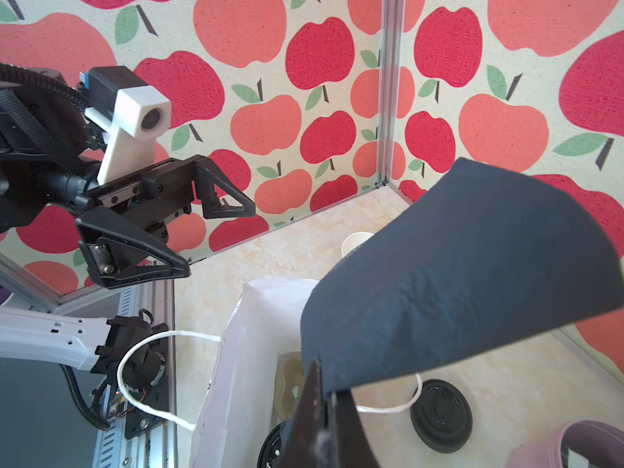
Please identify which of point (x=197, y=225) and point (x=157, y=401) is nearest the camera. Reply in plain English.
In the comparison between point (x=197, y=225) and point (x=157, y=401), the closer to the camera is point (x=157, y=401).
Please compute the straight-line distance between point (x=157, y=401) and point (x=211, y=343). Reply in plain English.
A string stretched from point (x=157, y=401) to point (x=211, y=343) would measure 13 cm.
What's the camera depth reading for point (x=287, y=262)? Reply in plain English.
Point (x=287, y=262) has a depth from the camera of 72 cm.
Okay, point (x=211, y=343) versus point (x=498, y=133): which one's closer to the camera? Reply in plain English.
Looking at point (x=211, y=343) and point (x=498, y=133), the camera sits closer to point (x=498, y=133).
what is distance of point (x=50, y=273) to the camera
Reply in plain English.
The estimated depth of point (x=50, y=273) from the camera is 70 cm.
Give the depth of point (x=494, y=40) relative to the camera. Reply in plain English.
The range from the camera to point (x=494, y=40) is 45 cm.
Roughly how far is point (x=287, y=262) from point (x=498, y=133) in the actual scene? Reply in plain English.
As the crow flies, point (x=287, y=262) to point (x=498, y=133) is 56 cm.
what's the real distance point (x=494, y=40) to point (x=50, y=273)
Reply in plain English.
From point (x=494, y=40) to point (x=50, y=273) it is 111 cm.
